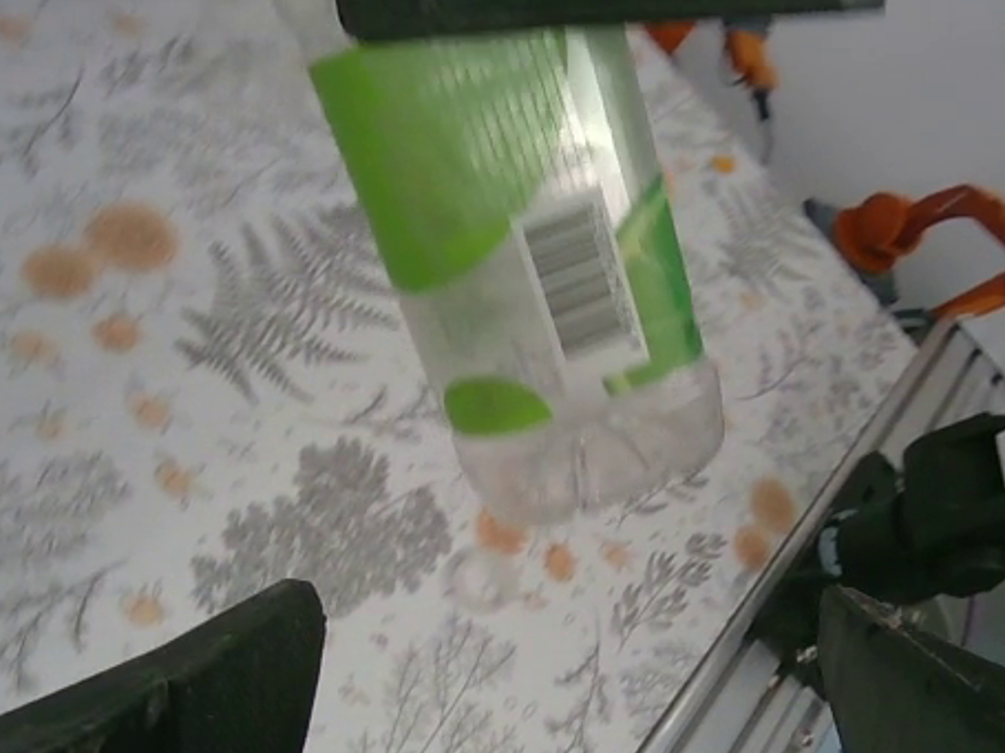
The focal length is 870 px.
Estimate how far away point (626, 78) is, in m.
0.148
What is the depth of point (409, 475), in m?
0.459
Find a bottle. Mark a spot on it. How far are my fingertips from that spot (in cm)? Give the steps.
Where the fingertips would meet: at (566, 601), depth ≈ 14.9 cm
Bottle: at (495, 153), depth ≈ 14.3 cm
Ahead = object depth − fingertip depth = 14.3 − 14.9 = -0.6 cm
Right of the fingertips ≈ -1.2 cm
Down from the fingertips ≈ -7.5 cm
Straight-line distance = √(ahead² + right² + down²) = √((-0.6)² + (-1.2)² + (-7.5)²) = 7.6 cm
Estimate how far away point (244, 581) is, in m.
0.398
